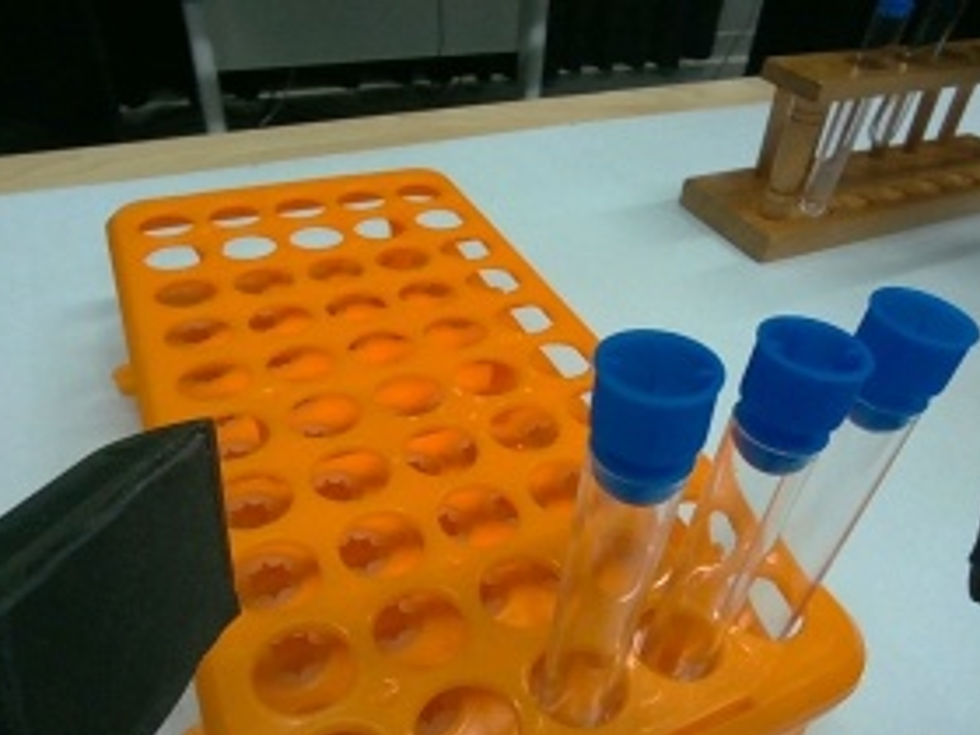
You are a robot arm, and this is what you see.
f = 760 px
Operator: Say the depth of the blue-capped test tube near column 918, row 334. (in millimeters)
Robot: 111 millimeters
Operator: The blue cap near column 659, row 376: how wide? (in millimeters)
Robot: 14 millimeters
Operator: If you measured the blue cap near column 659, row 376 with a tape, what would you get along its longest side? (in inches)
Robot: 0.9 inches
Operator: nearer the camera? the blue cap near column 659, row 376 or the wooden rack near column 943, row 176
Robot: The blue cap
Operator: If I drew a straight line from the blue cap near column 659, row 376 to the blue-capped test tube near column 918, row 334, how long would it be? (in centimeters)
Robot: 4.3 centimeters
